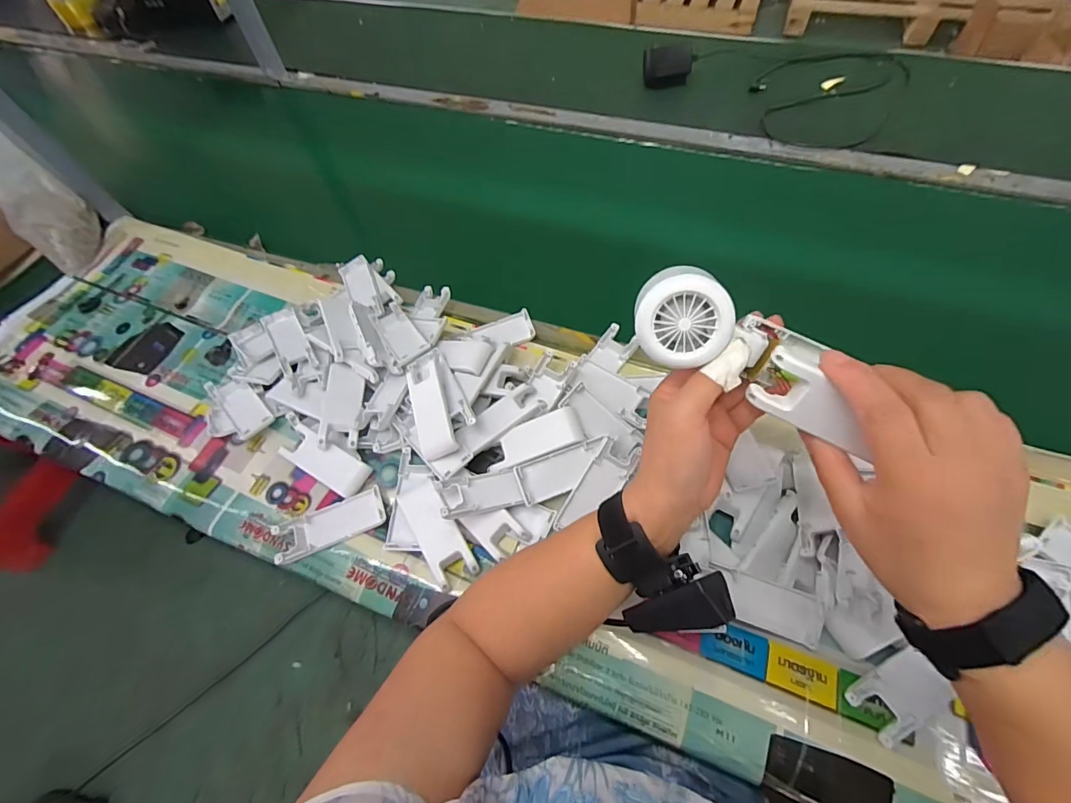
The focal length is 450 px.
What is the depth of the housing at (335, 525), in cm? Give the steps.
Opposite edges: (274, 556), (386, 509)
True span ≈ 12.0 cm
Apparent span = √((386 - 274)² + (556 - 509)²) = 121 px
Depth = focal length × true span / apparent span = 450 × 12.0 / 121 = 44.6 cm
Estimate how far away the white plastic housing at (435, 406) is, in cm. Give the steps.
Opposite edges: (421, 356), (439, 458)
True span ≈ 10.5 cm
Apparent span = √((439 - 421)² + (458 - 356)²) = 104 px
Depth = focal length × true span / apparent span = 450 × 10.5 / 104 = 45.4 cm
